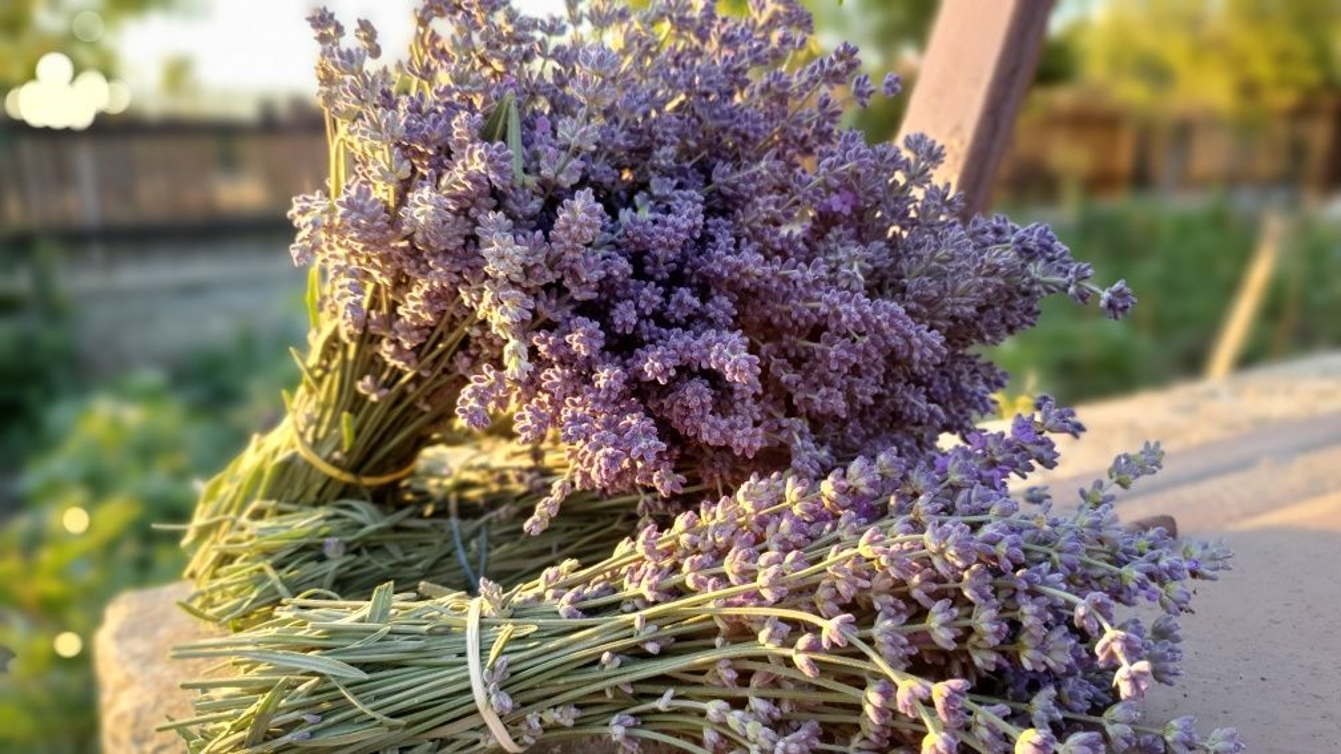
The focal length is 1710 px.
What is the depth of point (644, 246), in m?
0.587
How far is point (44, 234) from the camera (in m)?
2.815
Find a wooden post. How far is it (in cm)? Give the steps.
Position in the image: (1247, 298)
Opposite edges: (1213, 379), (1280, 214)
Size in the image = √((1280 − 1213)² + (379 − 214)²) = 178 px
Actual size ≈ 25.0 cm
Depth = focal length × actual size / size in the image = 1710 × 25.0 / 178 = 240.2 cm
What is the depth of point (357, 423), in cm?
67.0
